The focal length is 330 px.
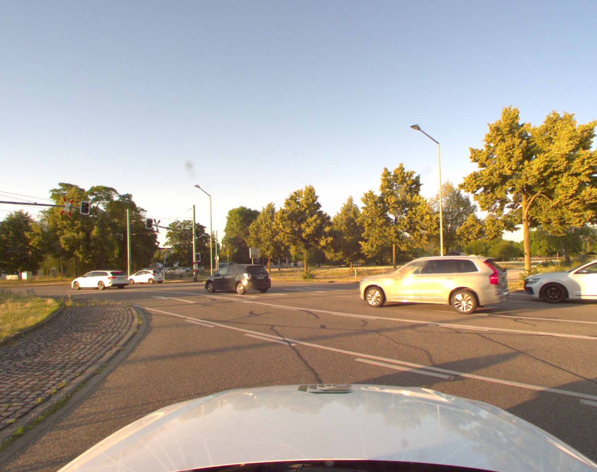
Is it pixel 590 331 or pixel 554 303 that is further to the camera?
pixel 554 303

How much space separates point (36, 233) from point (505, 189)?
4763cm

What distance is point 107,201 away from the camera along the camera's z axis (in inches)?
1909

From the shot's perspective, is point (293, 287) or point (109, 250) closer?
point (293, 287)

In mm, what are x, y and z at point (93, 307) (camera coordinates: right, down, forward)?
(-7349, 2588, 12338)

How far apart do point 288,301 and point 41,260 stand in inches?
2069

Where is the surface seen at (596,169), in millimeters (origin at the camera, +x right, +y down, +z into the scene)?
(16325, -3575, 17193)

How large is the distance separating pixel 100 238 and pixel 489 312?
4300cm

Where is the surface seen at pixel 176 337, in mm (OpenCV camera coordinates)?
(-2548, 2124, 7051)

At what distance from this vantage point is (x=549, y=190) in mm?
17108

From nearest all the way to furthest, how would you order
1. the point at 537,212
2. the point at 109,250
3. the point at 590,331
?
the point at 590,331 < the point at 537,212 < the point at 109,250

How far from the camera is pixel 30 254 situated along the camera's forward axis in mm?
49975

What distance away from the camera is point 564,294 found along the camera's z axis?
1124cm

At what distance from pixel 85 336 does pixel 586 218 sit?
2080 cm

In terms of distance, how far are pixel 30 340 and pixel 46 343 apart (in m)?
0.49

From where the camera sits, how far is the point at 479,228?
19.9 meters

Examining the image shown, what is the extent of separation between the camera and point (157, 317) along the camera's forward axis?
9.89 metres

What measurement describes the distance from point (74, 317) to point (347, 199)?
34.2 m

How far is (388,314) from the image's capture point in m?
9.61

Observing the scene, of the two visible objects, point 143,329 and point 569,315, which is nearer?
point 143,329

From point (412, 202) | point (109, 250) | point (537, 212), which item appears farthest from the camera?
point (109, 250)

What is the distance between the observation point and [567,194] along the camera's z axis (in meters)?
15.1

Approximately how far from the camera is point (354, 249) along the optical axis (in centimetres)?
3781
